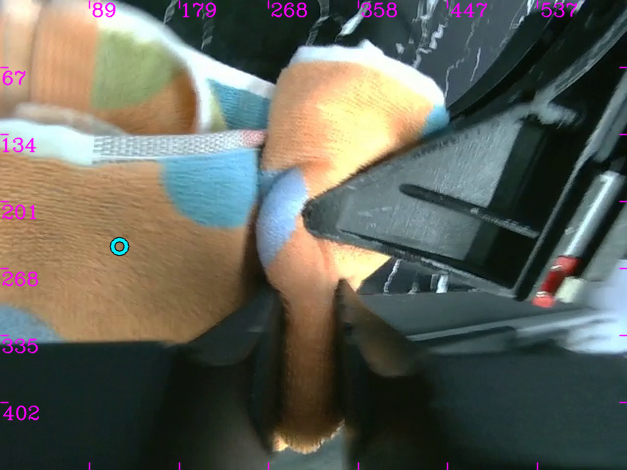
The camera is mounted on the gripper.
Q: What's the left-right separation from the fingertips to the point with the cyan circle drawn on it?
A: left: 51 millimeters
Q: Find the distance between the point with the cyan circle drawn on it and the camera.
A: roughly 102 millimeters
